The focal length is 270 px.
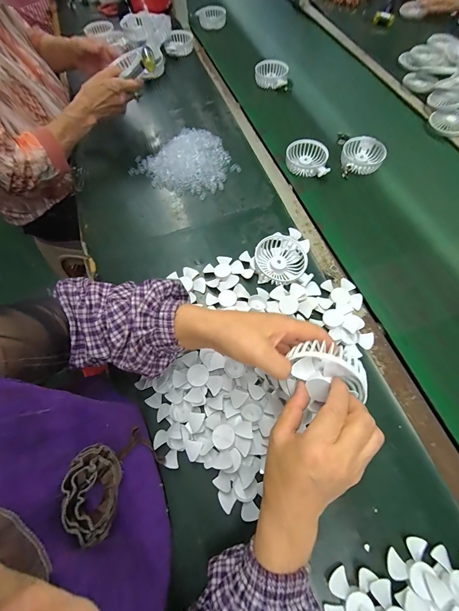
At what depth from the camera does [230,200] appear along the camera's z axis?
0.596m

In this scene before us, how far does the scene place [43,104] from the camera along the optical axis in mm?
613

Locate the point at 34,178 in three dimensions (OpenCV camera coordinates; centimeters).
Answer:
(-41.2, -26.8, 57.8)

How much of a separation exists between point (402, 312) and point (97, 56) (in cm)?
90.6

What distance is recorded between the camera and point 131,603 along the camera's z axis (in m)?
0.240

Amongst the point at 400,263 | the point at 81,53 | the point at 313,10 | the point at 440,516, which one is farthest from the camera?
the point at 313,10

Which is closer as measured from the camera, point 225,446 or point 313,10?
point 225,446

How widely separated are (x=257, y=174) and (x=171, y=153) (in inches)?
8.19

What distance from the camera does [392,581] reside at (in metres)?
0.322

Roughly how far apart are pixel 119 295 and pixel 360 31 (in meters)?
1.438

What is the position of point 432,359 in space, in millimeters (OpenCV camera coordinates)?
(368, 99, 497)

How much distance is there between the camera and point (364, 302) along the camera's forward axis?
0.483 metres

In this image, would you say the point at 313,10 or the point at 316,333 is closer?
the point at 316,333

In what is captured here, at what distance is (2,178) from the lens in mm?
547

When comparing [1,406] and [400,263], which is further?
[400,263]

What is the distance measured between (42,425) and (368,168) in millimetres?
737

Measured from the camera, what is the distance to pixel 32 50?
2.090 feet

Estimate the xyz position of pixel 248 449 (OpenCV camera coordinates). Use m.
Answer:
(0.026, 0.195, 0.370)

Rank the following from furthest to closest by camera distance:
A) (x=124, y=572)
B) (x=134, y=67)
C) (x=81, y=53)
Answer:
(x=81, y=53)
(x=134, y=67)
(x=124, y=572)

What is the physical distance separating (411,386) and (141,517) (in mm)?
405

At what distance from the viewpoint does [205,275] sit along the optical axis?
510 millimetres

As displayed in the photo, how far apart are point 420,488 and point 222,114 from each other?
894 mm

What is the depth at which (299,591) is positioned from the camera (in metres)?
0.245
